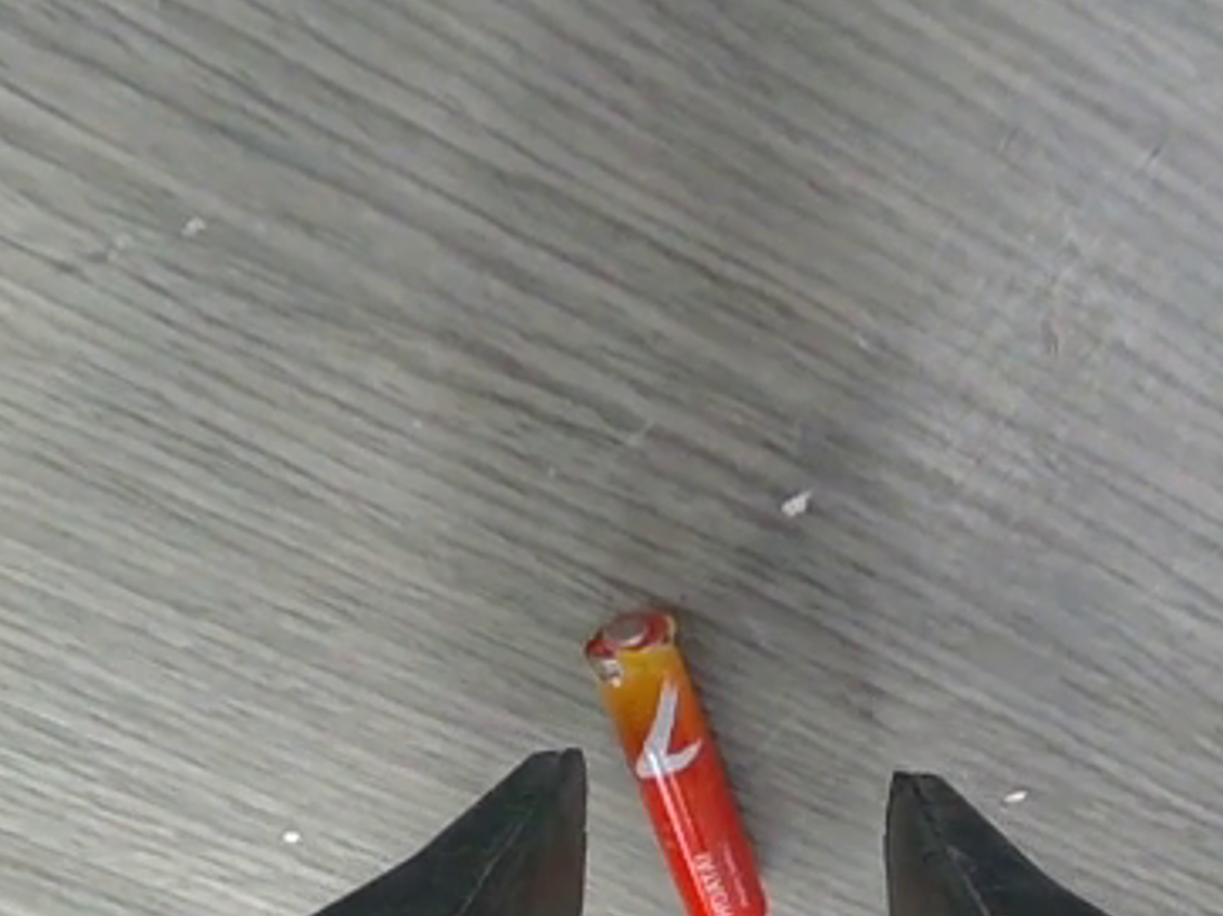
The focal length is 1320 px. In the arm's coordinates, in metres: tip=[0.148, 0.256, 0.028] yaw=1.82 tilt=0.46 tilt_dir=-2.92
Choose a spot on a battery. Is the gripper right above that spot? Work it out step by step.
Battery: pixel (635, 658)
Going straight down, the gripper lands at: (732, 743)
Error right in the picture ≈ -0.011 m
Error up in the picture ≈ 0.013 m
Picture right, in the arm's axes = (cos(yaw), sin(yaw)) = (cos(1.82), sin(1.82)) = (-0.247, 0.969)
Picture up, in the arm's axes = (-sin(yaw), cos(yaw)) = (-0.969, -0.247)
Move = error right × picture right + error up × picture up = -0.011 × (-0.247, 0.969) + 0.013 × (-0.969, -0.247) = (-0.010, -0.014) m
Goal = tip + move = (0.148, 0.256) + (-0.010, -0.014) = (0.138, 0.242) m
Distance to move = √((-0.010)² + (-0.014)²) = 0.017 m
Lined up (within 0.02 m)? 0.017 < 0.02, so yes
